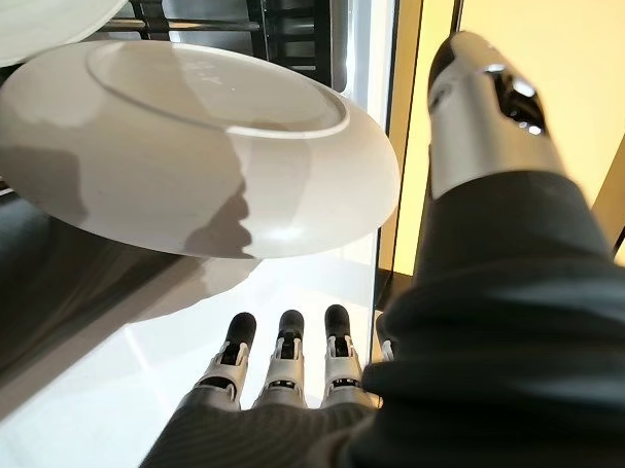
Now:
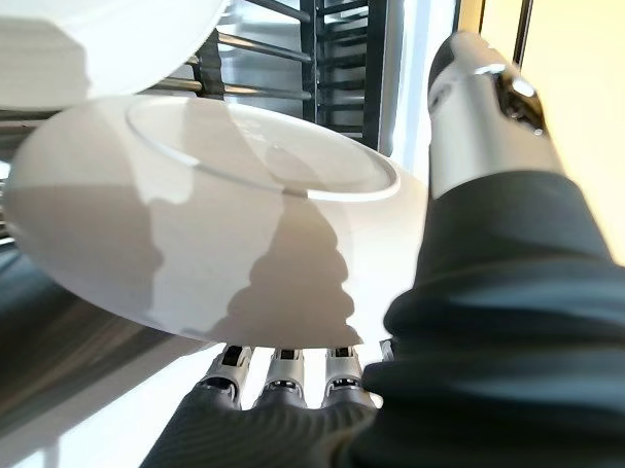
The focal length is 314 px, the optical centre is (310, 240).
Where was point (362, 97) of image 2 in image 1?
[312, 25]
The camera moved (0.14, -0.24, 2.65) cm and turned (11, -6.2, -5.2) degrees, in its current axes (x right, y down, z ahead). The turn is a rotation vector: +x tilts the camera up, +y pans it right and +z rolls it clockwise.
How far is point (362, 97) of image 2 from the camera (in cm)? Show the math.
Match in image 1: (312, 25)
Lens distortion: small
Corrected for the turn = (312, 25) rotated by (-11, 6.2, 5.2) degrees = (359, 105)
Disparity in y = 105 - 97 = 8 px, too small to triangulate
Depth by eye ~ 30.5 cm
